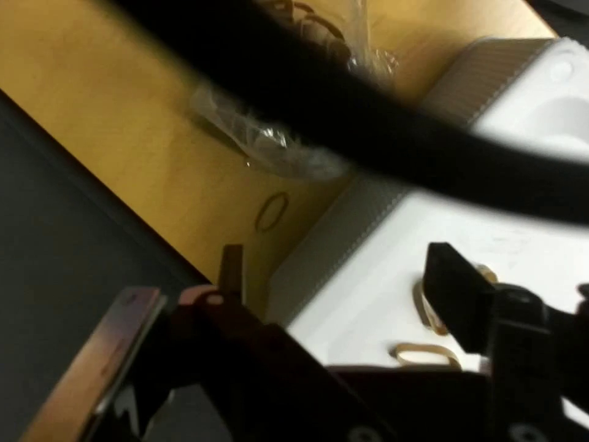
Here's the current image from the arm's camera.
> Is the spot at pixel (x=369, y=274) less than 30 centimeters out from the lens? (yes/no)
no
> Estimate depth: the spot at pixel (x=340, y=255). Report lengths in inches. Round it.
I'd estimate 16 inches.
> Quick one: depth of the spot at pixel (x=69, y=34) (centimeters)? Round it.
50 centimeters or so.
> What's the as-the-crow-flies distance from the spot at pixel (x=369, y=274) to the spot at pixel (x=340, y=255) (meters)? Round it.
Around 0.03 meters.
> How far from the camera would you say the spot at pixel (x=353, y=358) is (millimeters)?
I'd say 425 millimeters.
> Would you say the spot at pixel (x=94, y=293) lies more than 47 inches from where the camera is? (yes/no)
no
